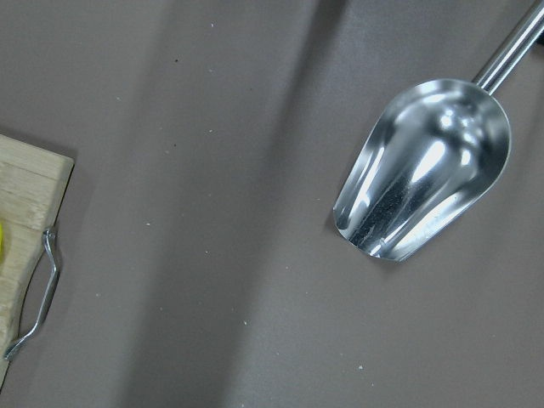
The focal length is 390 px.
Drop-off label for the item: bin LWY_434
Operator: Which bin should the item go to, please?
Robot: Bin LWY_434
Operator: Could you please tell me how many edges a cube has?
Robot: Twelve edges
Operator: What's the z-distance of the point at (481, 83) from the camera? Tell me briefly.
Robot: I'd say 297 millimeters.
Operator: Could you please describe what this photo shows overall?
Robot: A shiny metal scoop lies on a plain grey-brown surface, with its handle running off the upper right edge. At the left edge is part of a light wooden object with a bent metal handle and a bit of something yellow. The surface between them is mostly empty, apart from some small specks.
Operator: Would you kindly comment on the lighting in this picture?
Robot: The lighting is rather dim, with soft shadow bands across the surface and bright reflections on the metal.
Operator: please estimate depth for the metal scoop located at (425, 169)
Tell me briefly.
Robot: The metal scoop located at (425, 169) sits about 303 millimeters away.
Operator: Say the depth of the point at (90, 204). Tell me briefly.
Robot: I'd estimate 340 millimeters.
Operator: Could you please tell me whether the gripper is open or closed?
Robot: I can't tell, because no gripper fingers are clearly visible in this photo.
